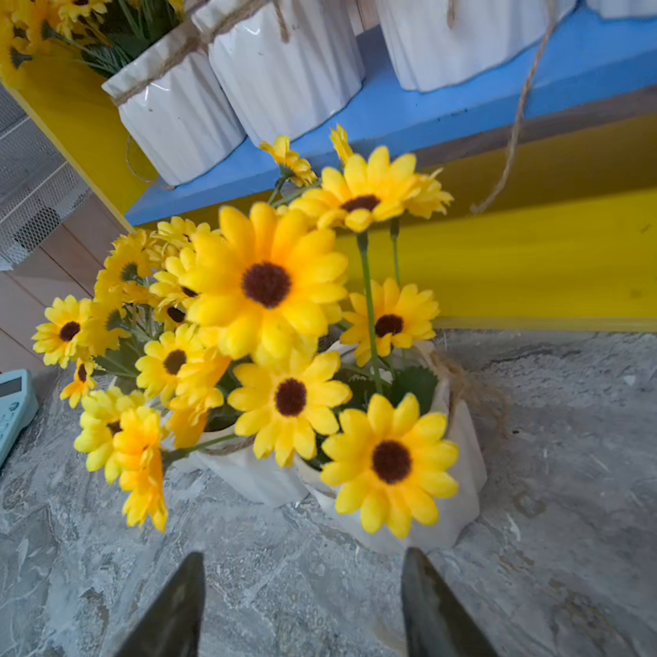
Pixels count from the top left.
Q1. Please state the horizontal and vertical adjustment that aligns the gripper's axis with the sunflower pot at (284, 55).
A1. Left by 1.6 centimeters, up by 12.9 centimeters.

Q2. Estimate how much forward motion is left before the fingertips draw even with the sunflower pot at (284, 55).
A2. 22.3 centimeters.

